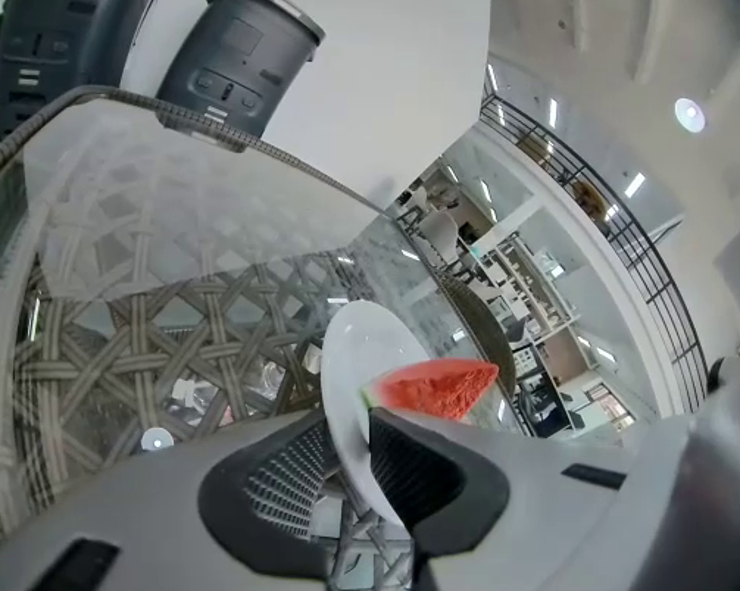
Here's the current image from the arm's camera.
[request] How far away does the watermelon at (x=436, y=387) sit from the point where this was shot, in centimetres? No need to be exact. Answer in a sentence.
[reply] The watermelon at (x=436, y=387) lies at roughly 14 centimetres from the camera.
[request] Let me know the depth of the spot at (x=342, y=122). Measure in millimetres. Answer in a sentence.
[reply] The spot at (x=342, y=122) appears at a camera distance of 1676 millimetres.
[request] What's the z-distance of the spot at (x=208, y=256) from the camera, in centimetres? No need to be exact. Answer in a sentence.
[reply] From where the picture was taken, the spot at (x=208, y=256) is about 12 centimetres away.
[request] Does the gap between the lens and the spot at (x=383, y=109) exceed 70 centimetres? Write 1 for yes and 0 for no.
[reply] 1
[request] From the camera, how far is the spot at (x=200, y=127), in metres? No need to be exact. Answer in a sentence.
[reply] The distance from the camera to the spot at (x=200, y=127) is 0.18 metres.
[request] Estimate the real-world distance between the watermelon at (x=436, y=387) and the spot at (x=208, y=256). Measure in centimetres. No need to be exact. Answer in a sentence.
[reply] The vector from the watermelon at (x=436, y=387) to the spot at (x=208, y=256) has a length of 17 centimetres.
